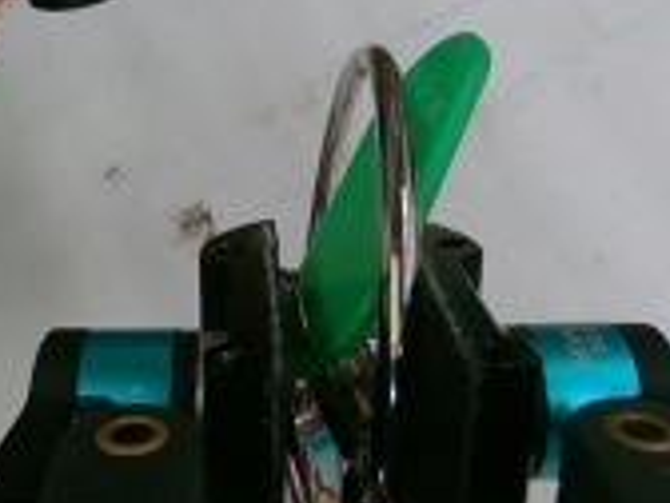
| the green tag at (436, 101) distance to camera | 5 in |
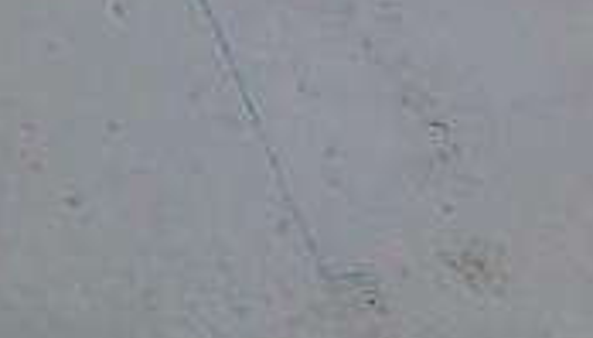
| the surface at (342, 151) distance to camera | 9 in |
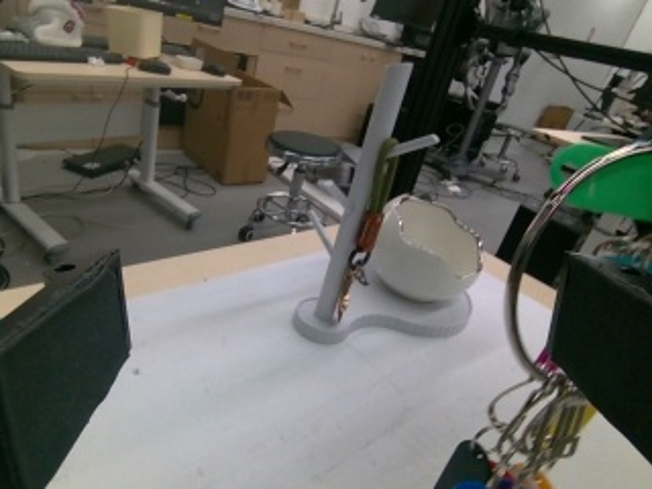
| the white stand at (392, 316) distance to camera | 19 in |
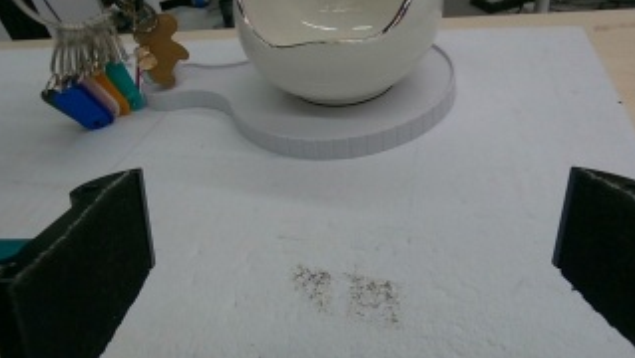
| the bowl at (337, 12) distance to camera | 13 in |
